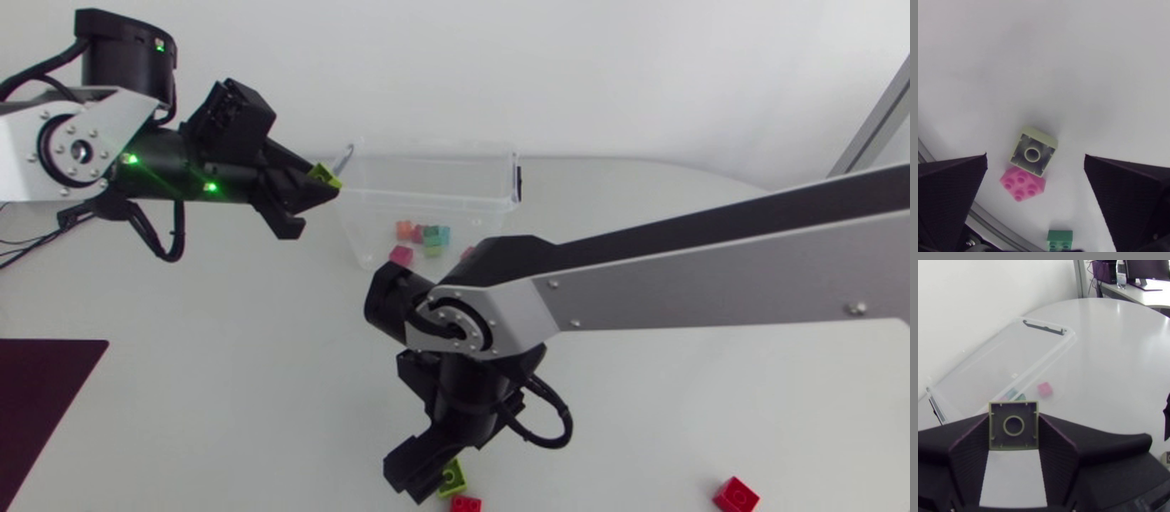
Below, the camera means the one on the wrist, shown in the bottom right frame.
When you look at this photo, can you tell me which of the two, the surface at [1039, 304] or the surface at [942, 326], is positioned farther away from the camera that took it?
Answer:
The surface at [1039, 304]
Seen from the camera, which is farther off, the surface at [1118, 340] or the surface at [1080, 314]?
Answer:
The surface at [1080, 314]
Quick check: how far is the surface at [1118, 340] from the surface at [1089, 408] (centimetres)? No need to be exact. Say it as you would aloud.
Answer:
Thirty-one centimetres
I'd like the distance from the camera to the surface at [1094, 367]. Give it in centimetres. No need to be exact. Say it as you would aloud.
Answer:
Forty-six centimetres
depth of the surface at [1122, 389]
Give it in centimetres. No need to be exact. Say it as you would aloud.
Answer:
Forty-one centimetres
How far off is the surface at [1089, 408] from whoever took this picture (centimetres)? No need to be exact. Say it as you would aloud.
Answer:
Thirty-nine centimetres
